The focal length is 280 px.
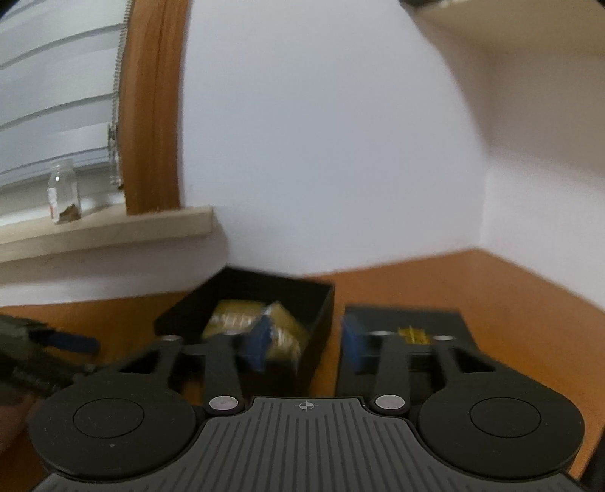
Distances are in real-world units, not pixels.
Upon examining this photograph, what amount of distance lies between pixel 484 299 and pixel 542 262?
224mm

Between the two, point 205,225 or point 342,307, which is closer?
point 205,225

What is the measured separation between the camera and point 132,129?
10.44 inches

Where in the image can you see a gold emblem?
[408,333]

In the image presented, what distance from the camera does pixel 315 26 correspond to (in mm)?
303

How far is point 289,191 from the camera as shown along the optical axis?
37.6 centimetres

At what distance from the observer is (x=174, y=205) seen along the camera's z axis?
316 millimetres

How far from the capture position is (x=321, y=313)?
232mm

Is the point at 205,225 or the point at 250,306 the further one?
the point at 205,225

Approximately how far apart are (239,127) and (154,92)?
0.12 m

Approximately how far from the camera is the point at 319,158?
37.4cm

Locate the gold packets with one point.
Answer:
(241, 320)

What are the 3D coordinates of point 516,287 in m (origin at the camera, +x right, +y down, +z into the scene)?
(0.352, 0.060, 0.380)

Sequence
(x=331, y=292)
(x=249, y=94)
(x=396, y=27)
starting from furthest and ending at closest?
(x=396, y=27) > (x=249, y=94) > (x=331, y=292)

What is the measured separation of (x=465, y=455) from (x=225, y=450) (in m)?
0.04

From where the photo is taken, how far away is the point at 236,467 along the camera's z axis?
0.124 ft

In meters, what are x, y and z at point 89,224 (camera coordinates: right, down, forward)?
(-0.266, -0.033, 0.270)

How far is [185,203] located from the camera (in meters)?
0.33

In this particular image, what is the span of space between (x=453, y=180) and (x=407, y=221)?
13.5 cm
